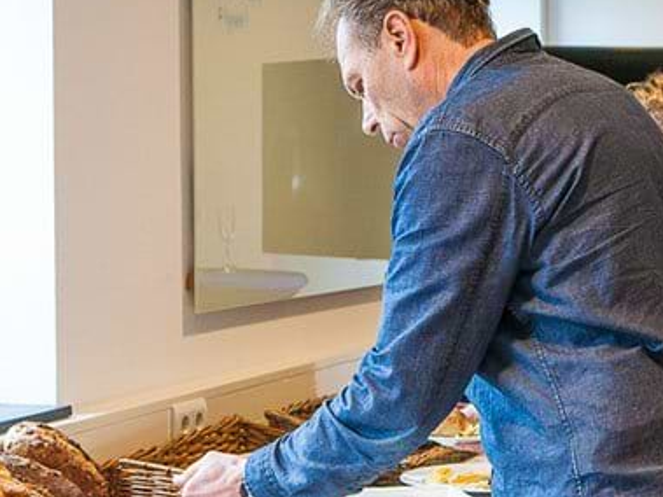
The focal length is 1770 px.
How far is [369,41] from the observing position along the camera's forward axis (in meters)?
1.94

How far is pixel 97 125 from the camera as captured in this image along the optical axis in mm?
3316

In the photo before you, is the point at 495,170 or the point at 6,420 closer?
the point at 495,170

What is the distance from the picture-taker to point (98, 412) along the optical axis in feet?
10.8

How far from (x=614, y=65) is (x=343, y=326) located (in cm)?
160

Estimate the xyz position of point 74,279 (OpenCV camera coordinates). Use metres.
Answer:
(-0.47, 0.06, 3.26)

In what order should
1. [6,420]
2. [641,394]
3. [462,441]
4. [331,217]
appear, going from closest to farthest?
1. [641,394]
2. [6,420]
3. [462,441]
4. [331,217]

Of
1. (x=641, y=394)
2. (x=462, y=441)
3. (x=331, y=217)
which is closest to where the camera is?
(x=641, y=394)

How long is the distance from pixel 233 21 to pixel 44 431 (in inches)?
53.8

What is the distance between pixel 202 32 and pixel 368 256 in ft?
3.83

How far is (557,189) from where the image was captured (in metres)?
1.73

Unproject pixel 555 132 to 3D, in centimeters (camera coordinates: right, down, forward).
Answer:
(22, -11, 174)

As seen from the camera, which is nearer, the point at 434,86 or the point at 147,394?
the point at 434,86

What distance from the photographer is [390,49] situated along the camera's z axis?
6.34ft

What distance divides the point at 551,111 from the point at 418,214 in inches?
6.6

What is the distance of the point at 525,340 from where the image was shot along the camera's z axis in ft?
5.80

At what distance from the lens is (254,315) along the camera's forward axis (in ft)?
13.3

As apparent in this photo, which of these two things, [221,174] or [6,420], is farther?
[221,174]

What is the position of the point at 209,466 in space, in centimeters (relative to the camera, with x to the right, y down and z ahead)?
(-14, 25, 201)

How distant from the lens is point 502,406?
70.7 inches

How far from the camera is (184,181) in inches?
146

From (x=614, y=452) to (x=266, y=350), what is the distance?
95.5 inches

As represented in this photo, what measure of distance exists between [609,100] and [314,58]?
8.28 feet
